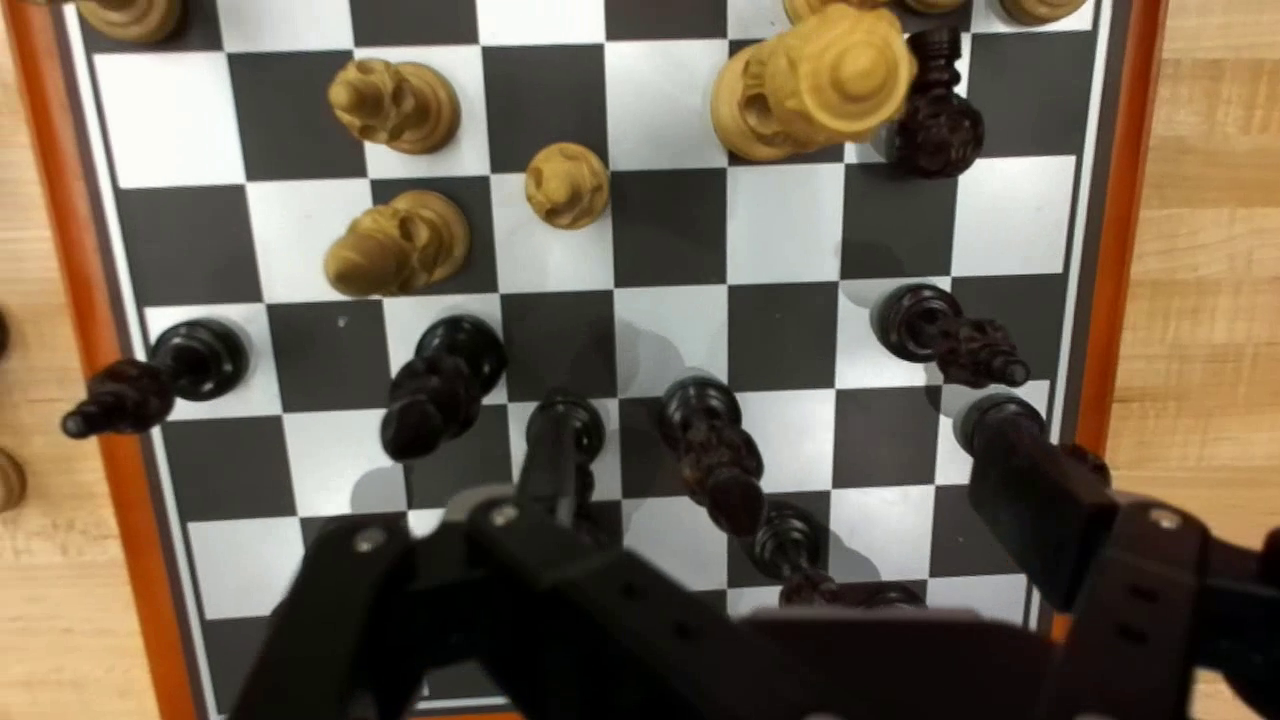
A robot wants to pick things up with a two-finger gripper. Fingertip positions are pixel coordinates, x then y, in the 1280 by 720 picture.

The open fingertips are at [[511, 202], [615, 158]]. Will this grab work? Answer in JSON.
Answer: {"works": true}

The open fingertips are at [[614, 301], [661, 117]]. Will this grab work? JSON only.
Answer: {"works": false, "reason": "slips"}

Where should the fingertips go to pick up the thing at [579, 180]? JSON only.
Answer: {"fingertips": [[499, 204], [630, 177]]}

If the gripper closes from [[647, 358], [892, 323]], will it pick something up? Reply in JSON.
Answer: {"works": false, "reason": "misses"}

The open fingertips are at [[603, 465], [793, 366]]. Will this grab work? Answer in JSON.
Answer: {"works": false, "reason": "slips"}

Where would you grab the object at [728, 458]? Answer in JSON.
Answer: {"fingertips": [[625, 507], [817, 422]]}

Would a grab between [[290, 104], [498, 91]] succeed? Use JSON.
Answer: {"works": true}

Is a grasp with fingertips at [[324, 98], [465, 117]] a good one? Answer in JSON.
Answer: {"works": true}

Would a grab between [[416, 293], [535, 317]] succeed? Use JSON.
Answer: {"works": false, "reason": "finger_hits_object"}

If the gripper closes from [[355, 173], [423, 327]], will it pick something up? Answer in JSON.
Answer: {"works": true}

